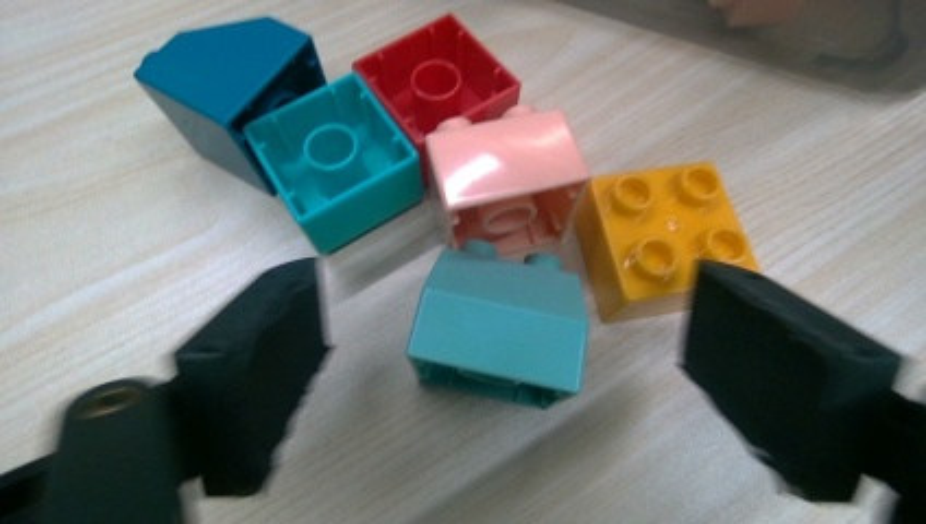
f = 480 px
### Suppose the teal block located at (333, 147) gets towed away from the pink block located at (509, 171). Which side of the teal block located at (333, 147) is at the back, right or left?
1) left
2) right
2

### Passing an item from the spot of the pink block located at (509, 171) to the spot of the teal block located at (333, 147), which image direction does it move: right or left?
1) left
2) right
1

